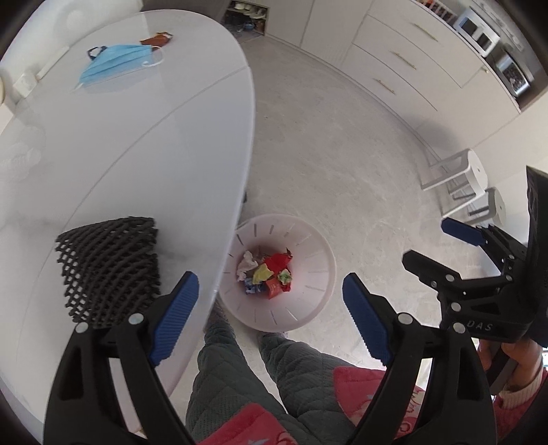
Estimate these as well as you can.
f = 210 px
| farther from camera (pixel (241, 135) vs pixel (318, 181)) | pixel (318, 181) |
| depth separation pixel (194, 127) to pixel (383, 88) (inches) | 38.5 |
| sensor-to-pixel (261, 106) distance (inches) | 45.3 |
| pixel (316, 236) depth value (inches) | 18.2 |
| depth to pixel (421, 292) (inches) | 40.1 |
